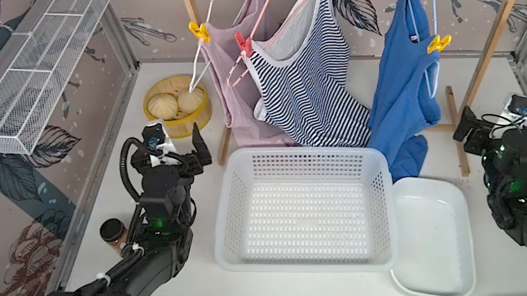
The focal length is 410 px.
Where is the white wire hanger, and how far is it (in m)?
(193, 81), 0.643 m
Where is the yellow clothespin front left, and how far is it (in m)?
(203, 34), 0.649 m
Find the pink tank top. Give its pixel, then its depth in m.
(233, 70), 0.674 m
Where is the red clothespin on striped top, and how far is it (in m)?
(247, 47), 0.671 m
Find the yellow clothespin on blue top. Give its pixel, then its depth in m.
(439, 44), 0.636 m
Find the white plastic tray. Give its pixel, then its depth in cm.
(435, 211), 92.1 cm
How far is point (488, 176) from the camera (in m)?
0.715
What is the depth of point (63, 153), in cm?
95.3
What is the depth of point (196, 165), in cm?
78.5
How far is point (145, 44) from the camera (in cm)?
123.5
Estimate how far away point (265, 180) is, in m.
0.966
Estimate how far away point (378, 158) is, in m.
0.905
